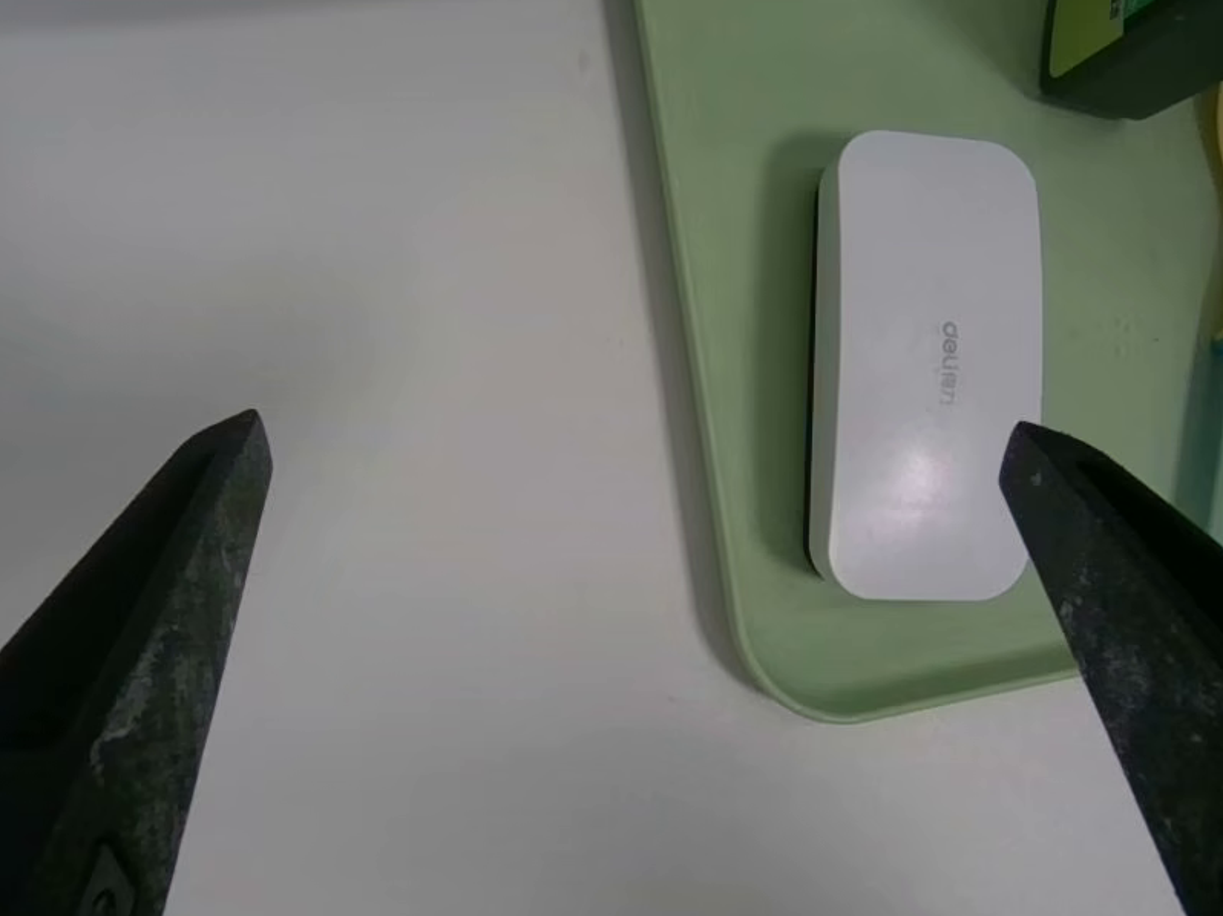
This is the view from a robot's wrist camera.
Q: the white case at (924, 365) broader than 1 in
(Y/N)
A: Y
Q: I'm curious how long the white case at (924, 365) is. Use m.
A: I'd guess 0.129 m.
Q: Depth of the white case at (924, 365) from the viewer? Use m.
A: It's 0.264 m away.
